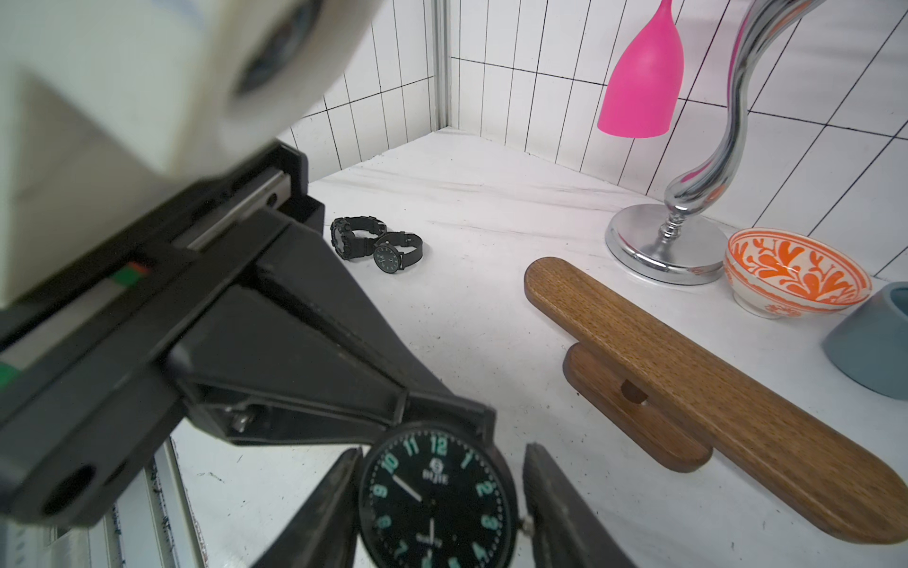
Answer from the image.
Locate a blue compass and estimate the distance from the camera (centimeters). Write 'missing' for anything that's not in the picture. missing
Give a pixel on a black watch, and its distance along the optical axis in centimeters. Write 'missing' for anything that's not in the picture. [435, 497], 7.2 cm
